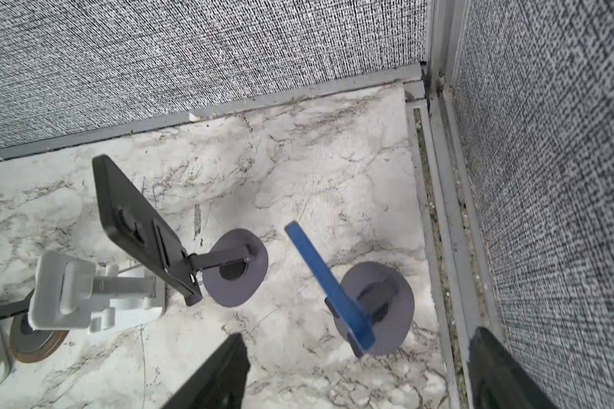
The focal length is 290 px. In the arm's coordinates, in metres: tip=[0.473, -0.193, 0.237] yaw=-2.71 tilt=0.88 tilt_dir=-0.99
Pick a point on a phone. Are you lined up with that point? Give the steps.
Phone: at (326, 282)
Spot straight below the gripper: (358, 341)
Gap right in the image ≈ -0.014 m
Gap up in the image ≈ 0.023 m
Image right, in the arm's axes = (cos(yaw), sin(yaw)) = (cos(-2.71), sin(-2.71)) = (-0.908, -0.418)
Image up, in the arm's axes = (-sin(yaw), cos(yaw)) = (0.418, -0.908)
Move = gap right × image right + gap up × image up = -0.014 × (-0.908, -0.418) + 0.023 × (0.418, -0.908) = (0.022, -0.015) m
Goal = tip + move = (0.473, -0.193) + (0.022, -0.015) = (0.495, -0.208) m
Length of the move = √(0.022² + (-0.015)²) = 0.027 m
Lined up (within 0.02 m)? 0.027 ≥ 0.02, so no
